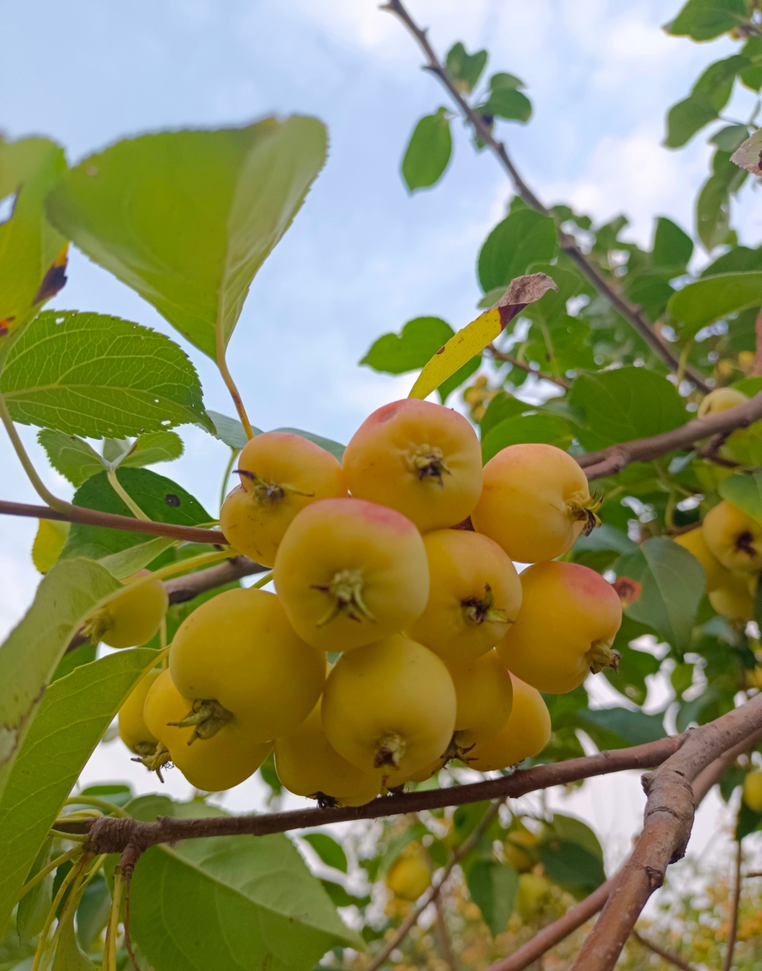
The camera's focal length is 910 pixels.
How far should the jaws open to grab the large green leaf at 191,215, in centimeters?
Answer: 4.1 cm.
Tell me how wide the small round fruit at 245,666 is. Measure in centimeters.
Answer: 2.6 cm.
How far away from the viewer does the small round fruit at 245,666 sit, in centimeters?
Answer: 15.1 cm.
